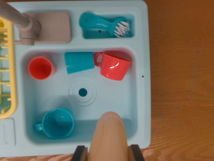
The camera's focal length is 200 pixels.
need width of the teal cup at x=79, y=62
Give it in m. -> About 0.035 m, judging by the image.
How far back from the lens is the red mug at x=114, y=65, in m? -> Maybe 0.372 m.
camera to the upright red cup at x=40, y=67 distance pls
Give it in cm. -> The upright red cup at x=40, y=67 sits about 40.8 cm away.
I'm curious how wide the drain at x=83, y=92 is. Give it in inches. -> Around 0.7 in, I'd say.
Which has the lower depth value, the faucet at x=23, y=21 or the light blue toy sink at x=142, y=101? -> Pretty sure it's the faucet.
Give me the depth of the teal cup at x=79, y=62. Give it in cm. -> Around 38.5 cm.
